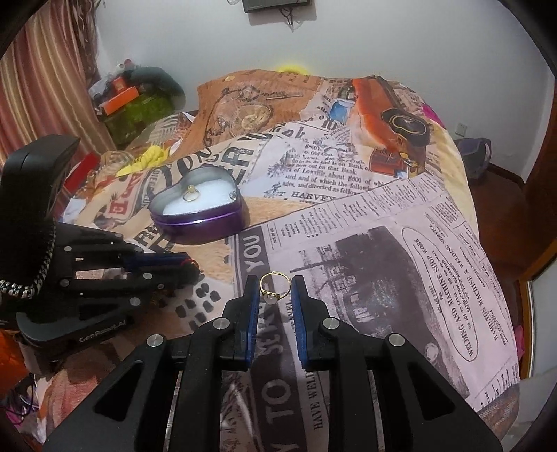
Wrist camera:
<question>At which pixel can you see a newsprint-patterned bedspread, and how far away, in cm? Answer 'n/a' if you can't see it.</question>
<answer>(x=382, y=216), 19 centimetres</answer>
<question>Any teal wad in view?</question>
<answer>Nope</answer>
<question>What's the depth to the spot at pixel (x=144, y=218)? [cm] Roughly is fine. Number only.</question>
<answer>26</answer>
